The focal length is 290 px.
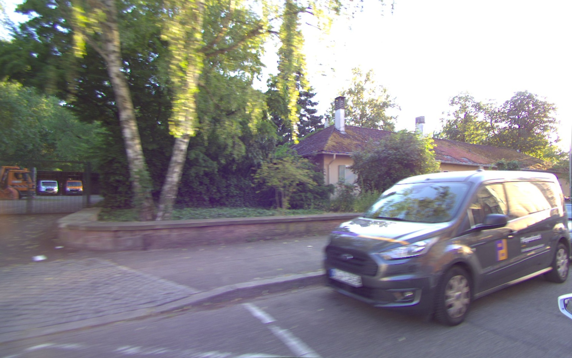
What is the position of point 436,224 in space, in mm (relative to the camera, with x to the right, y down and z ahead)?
(1756, 488, 3480)

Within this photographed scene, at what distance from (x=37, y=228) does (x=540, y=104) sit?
51.6m

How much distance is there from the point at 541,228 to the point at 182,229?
21.4ft

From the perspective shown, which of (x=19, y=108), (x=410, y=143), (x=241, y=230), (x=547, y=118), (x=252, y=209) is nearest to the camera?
(x=241, y=230)

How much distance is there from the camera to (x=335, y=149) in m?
17.7

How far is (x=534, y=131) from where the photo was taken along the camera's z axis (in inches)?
1555

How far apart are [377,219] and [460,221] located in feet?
3.37

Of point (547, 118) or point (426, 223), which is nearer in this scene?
point (426, 223)

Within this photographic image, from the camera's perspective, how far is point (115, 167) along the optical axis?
11.9 meters

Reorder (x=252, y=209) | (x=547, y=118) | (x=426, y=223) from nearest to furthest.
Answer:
(x=426, y=223) → (x=252, y=209) → (x=547, y=118)

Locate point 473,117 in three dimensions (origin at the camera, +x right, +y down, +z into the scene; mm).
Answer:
(27829, -9174, 44071)

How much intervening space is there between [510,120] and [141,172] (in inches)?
1838

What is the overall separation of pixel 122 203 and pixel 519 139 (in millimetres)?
46571

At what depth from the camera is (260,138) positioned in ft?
52.3

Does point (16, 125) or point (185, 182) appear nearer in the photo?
point (185, 182)

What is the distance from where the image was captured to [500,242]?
392 centimetres

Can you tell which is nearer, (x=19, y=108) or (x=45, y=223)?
(x=45, y=223)

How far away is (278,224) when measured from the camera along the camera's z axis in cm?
767

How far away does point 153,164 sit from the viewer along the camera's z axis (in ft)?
42.1

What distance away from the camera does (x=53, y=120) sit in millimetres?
32210

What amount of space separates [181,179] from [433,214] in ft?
35.3

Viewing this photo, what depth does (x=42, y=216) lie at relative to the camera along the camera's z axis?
10490mm

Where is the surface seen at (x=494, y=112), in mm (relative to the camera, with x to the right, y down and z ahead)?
(28819, -9109, 40862)
